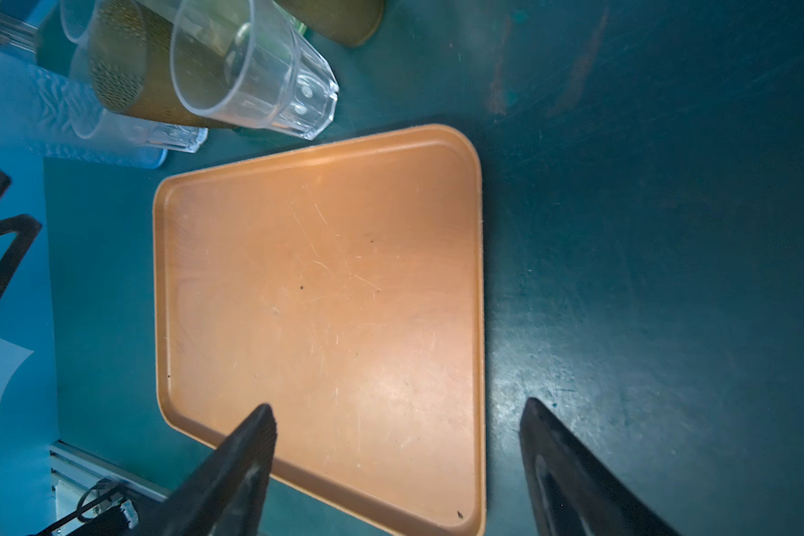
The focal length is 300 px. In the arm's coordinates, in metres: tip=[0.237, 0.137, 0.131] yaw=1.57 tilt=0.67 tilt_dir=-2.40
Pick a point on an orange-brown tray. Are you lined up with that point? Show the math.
Orange-brown tray: at (321, 270)
Spot straight below the gripper: (470, 329)
Offset right in the picture: about -0.125 m
Offset up in the picture: about 0.033 m
Picture right, in the arm's axes = (cos(yaw), sin(yaw)) = (cos(1.57), sin(1.57)) = (0.001, 1.000)
Picture up, in the arm's axes = (-sin(yaw), cos(yaw)) = (-1.000, 0.001)
Move = offset right * picture right + offset up * picture up = -0.125 * (0.001, 1.000) + 0.033 * (-1.000, 0.001) = (-0.033, -0.125) m
New position = tip + move = (0.237, 0.137) + (-0.033, -0.125) = (0.204, 0.012) m
Distance to move = sqrt((-0.033)^2 + (-0.125)^2) = 0.129 m
Lined up (within 0.02 m)? 0.129 >= 0.02, so no
